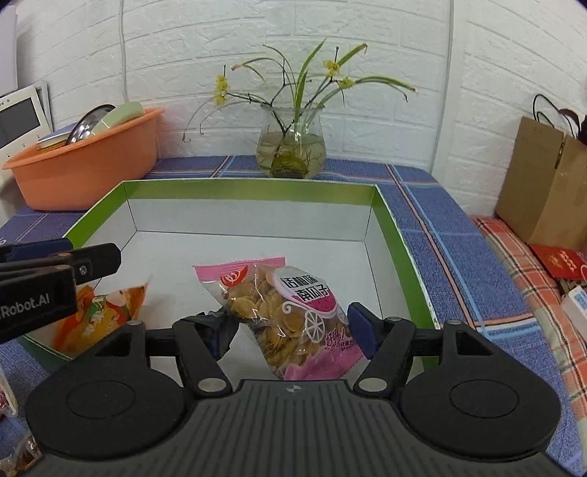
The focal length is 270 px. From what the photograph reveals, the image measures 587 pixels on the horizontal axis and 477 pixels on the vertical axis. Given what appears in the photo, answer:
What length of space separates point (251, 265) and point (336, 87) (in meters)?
0.367

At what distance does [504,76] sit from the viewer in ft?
1.211

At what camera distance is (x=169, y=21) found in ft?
1.207

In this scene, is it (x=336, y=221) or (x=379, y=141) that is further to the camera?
(x=379, y=141)

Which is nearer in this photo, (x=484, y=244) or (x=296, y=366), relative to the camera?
(x=296, y=366)

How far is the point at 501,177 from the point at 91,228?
0.761 meters

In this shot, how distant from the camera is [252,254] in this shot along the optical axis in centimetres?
27.6

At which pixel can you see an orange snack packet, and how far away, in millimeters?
(99, 315), 152 millimeters

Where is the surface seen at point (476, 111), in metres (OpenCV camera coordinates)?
(0.374, -0.264, 0.430)

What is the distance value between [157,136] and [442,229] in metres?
0.574

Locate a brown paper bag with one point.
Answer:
(543,190)

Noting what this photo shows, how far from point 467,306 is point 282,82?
1.512ft

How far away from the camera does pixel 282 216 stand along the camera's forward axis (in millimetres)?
279

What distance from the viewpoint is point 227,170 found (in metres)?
0.472

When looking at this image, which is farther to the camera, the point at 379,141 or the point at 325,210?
the point at 379,141

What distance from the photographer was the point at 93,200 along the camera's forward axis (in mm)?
335

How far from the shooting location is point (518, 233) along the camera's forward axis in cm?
45.2

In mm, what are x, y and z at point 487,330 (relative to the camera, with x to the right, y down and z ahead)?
(173, 83, 192)

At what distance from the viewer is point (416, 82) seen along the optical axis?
0.421 m
